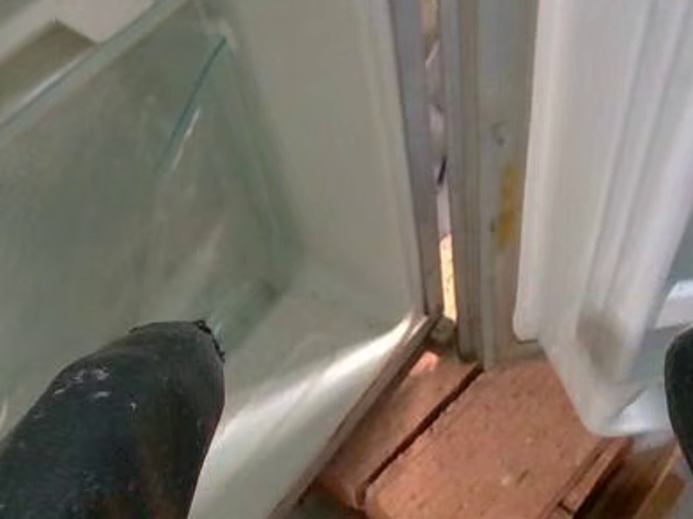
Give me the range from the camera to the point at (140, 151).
Around 13.3 in.
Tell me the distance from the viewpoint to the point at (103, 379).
Around 3.0 in.
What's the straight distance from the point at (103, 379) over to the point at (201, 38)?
They're about 11.0 in apart.
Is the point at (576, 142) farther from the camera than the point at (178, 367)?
Yes.
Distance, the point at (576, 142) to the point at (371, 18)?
That's roughly 3.7 in.
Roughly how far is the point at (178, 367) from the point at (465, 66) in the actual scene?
About 9.2 in, straight-line.
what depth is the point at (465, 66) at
The point at (465, 66) sits about 11.4 in away.
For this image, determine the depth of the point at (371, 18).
It's 11.5 in away.
